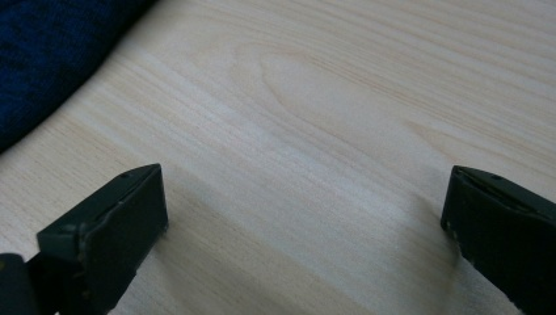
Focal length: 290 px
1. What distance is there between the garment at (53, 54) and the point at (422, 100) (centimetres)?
The direct distance between the garment at (53, 54) and the point at (422, 100) works out to 16.1 cm.
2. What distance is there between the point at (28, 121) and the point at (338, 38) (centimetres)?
The direct distance between the point at (28, 121) and the point at (338, 38) works out to 14.2 cm.
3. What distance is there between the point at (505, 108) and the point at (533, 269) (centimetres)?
The direct distance between the point at (505, 108) and the point at (533, 269) works out to 8.7 cm.
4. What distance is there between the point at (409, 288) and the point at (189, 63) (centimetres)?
The direct distance between the point at (409, 288) and the point at (189, 63) works out to 12.7 cm.
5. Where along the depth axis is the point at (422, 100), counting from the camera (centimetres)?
The point at (422, 100) sits 12.3 cm from the camera.
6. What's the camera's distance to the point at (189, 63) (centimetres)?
Measured from the camera, the point at (189, 63) is 13.3 cm away.
